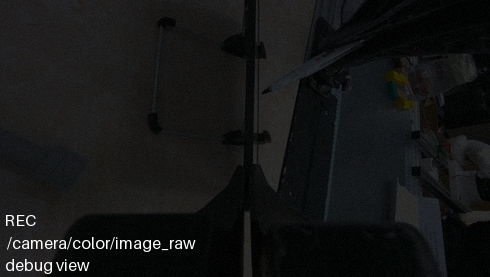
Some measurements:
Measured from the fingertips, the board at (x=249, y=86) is 5 cm away.
